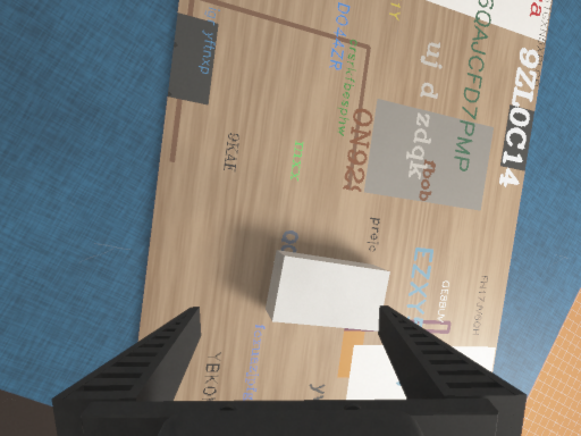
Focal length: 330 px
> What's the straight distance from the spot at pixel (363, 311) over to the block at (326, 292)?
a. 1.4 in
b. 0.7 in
a
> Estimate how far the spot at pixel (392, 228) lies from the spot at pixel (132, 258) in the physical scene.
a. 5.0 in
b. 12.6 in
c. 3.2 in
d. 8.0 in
d
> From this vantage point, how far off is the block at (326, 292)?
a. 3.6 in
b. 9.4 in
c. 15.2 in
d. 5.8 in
b
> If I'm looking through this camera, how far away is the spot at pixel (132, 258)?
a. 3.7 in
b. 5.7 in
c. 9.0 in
c
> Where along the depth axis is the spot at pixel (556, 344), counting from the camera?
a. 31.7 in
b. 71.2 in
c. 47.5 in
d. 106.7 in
c
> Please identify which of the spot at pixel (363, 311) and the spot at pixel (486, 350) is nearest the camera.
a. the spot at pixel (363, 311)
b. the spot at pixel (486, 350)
a
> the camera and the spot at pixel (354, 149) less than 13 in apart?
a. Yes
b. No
a
